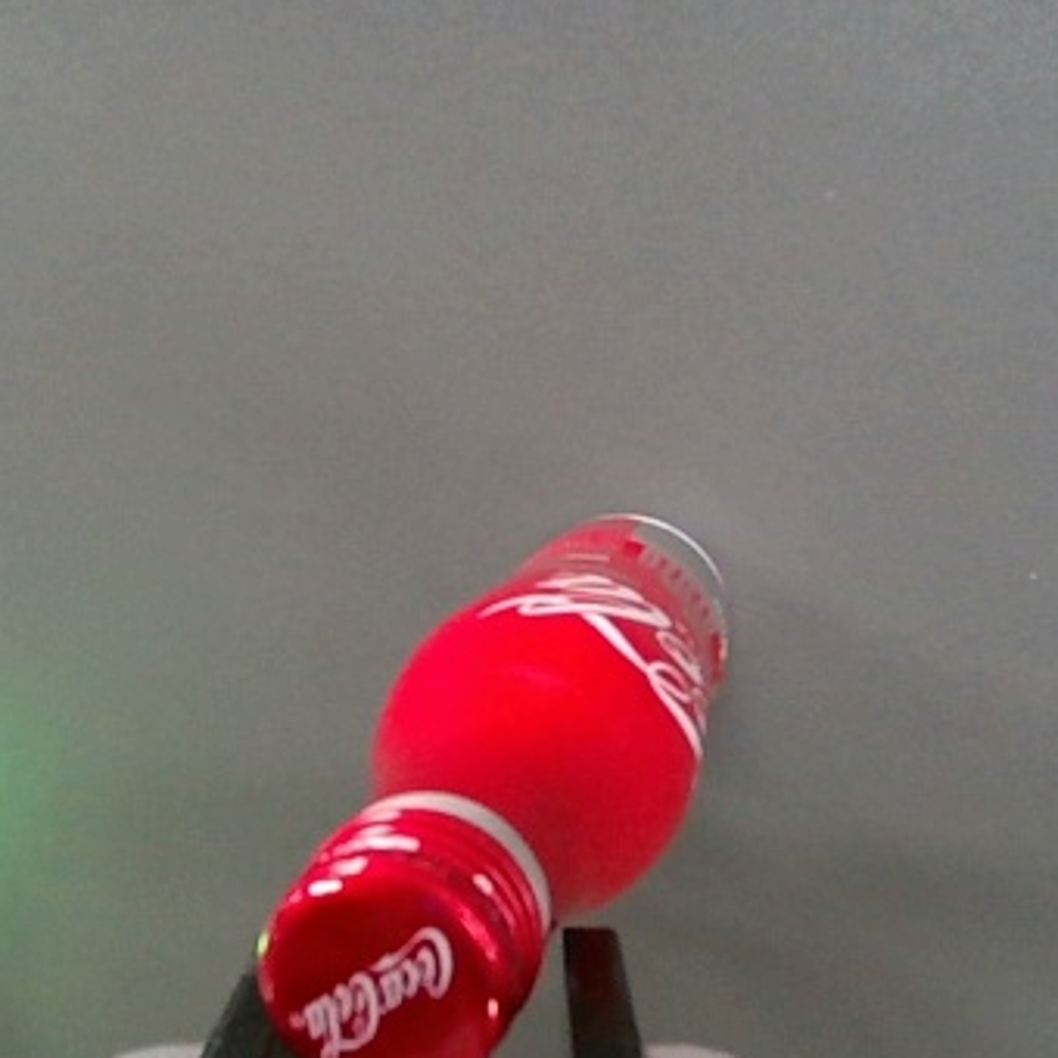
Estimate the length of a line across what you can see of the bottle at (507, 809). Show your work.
Real size: about 4.1 cm
Edge pixels: (388, 710), (610, 894)
Size in pixels = sqrt((610 - 388)^2 + (894 - 710)^2) = 288 px
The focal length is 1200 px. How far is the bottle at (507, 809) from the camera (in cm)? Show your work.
Distance = focal length * real size / size in pixels = 1200 * 4.1 / 288 = 17.1 cm
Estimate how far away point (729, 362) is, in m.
0.28
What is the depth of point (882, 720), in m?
0.28
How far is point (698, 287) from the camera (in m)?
0.28
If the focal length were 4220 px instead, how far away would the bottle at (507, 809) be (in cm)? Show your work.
Distance = focal length * real size / size in pixels = 4220 * 4.1 / 288 = 60.1 cm
